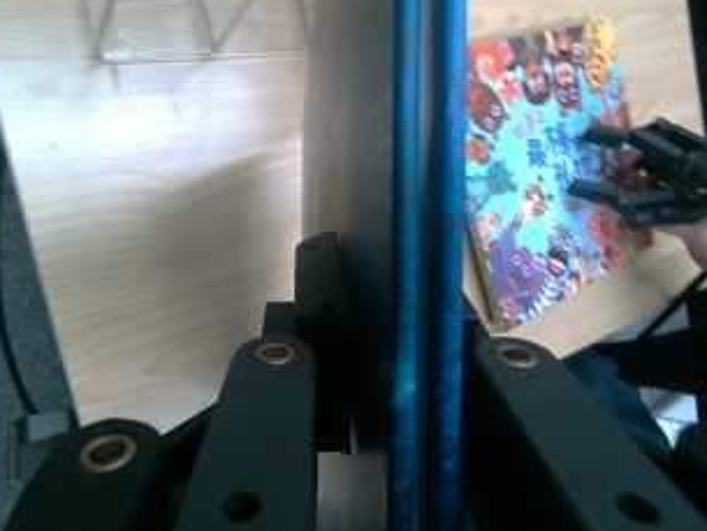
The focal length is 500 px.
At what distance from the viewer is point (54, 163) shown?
29.6 centimetres

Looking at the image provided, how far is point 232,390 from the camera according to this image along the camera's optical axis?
0.07m

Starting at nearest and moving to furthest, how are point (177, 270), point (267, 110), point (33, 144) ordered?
point (33, 144)
point (177, 270)
point (267, 110)

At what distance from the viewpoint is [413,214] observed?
6.6 cm

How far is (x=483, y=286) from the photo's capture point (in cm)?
47.8

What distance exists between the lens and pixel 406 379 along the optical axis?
0.07 metres

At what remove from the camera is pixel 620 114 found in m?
0.58

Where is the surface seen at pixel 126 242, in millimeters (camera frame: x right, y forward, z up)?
(-149, 318, 15)

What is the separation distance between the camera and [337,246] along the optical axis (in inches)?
4.78

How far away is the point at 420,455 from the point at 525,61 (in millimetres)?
505

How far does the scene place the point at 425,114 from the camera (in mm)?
66

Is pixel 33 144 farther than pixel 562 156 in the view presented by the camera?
No

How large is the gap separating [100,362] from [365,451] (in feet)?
0.93

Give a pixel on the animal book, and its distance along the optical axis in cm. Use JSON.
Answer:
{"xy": [529, 131], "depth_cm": 49.7}

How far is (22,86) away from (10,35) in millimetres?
30

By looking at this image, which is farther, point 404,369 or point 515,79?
point 515,79

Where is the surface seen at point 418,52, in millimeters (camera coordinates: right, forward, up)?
(8, 65, 27)

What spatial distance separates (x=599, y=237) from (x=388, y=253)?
54.6 centimetres
